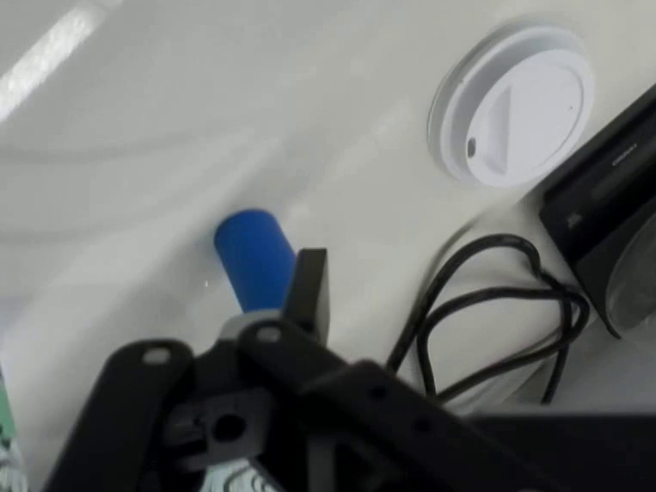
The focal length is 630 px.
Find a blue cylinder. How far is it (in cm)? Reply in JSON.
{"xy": [254, 249], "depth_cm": 25.6}
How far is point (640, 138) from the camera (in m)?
0.357
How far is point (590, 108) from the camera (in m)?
0.319
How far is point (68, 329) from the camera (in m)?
0.265
